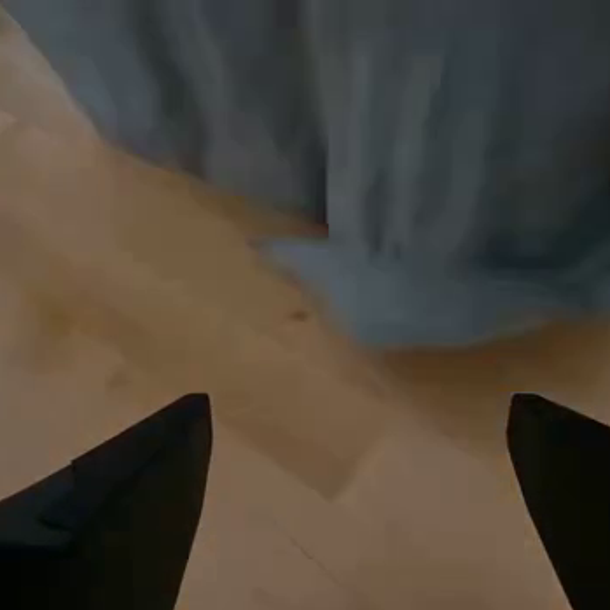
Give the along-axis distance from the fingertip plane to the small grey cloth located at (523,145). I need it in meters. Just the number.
0.104
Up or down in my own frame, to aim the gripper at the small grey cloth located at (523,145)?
up
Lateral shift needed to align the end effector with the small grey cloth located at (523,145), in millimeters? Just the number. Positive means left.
-64
